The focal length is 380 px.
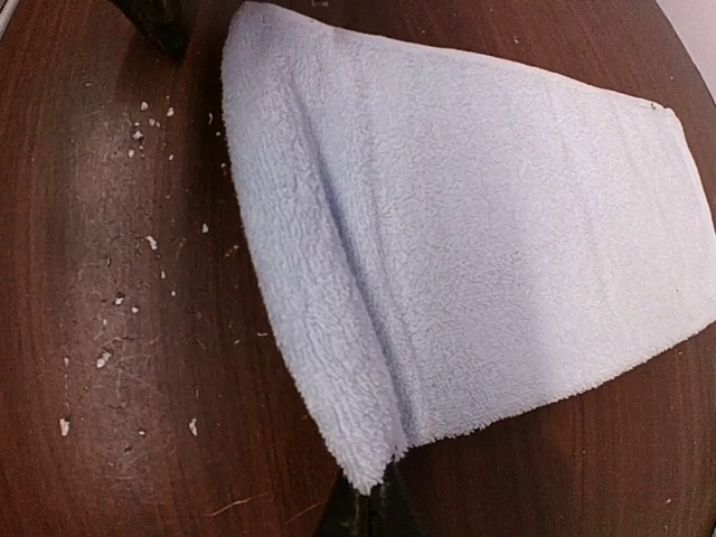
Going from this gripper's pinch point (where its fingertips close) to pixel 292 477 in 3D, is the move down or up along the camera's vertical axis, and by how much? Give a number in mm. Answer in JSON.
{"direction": "down", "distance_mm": 22}

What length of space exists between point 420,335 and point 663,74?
1.296 feet

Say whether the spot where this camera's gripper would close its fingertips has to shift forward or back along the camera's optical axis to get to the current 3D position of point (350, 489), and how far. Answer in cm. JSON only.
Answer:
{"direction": "back", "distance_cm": 2.0}

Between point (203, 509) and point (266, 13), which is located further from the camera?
point (266, 13)

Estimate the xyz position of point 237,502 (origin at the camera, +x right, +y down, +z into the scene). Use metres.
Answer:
(-0.046, 0.086, 0.114)

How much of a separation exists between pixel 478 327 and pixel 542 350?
0.035 meters

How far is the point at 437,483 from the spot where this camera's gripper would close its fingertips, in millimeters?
61

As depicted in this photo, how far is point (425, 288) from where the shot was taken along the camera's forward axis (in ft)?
0.465

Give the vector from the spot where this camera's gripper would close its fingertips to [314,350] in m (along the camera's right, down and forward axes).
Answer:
(-0.014, -0.033, 0.001)

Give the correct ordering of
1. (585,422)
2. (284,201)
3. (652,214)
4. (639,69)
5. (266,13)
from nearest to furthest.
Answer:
(284,201)
(266,13)
(585,422)
(652,214)
(639,69)

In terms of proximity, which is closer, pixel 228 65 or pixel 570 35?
pixel 228 65

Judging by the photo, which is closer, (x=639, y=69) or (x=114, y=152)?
(x=114, y=152)

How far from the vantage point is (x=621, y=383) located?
0.171m

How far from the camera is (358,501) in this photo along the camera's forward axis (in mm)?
68

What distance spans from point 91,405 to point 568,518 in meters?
0.224

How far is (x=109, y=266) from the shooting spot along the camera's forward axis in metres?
0.119

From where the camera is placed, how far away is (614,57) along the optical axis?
0.243 meters

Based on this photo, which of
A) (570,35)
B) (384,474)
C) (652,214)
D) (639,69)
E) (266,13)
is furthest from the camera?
(639,69)

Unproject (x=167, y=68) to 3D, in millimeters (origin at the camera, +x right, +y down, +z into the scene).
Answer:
(-89, -89, 140)

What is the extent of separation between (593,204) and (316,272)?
0.505 feet

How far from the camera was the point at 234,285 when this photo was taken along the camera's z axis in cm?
13.1

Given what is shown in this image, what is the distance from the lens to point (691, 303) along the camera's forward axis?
183 mm

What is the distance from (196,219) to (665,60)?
47.8 cm

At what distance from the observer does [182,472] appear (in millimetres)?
112

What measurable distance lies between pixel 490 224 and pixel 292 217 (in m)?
0.087

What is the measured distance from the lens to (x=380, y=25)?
176mm

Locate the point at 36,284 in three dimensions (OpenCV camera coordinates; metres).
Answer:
(-0.127, 0.007, 0.109)
